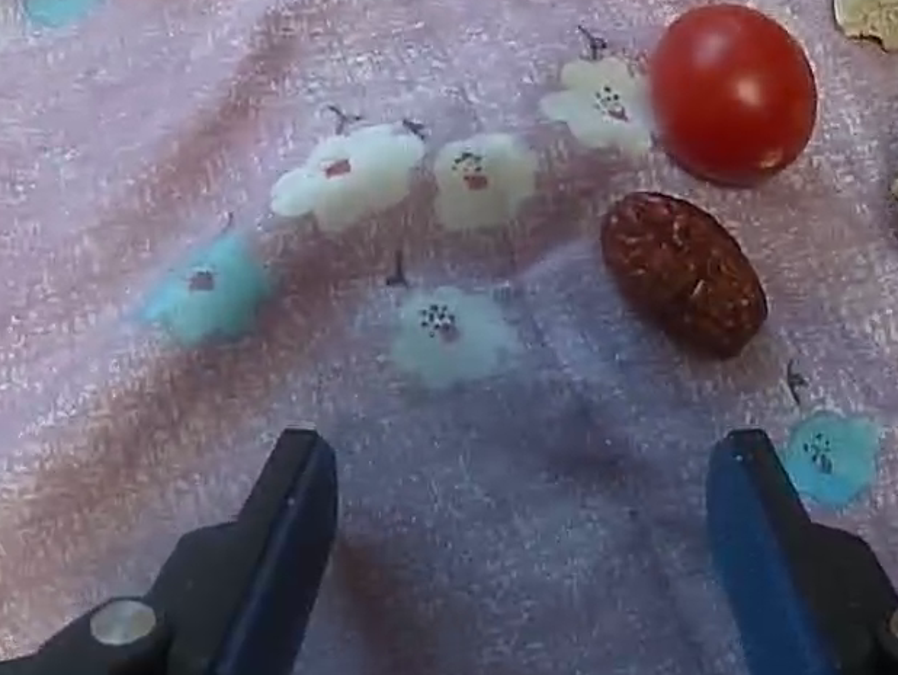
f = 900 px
Taking max over x of the image's centre point and the dark wrinkled fruit at pixel (673, 256), which would be picked, the object or the centre?
The object.
Of the left or right border of the picture, which does the dark wrinkled fruit at pixel (673, 256) sit away from?
Left.
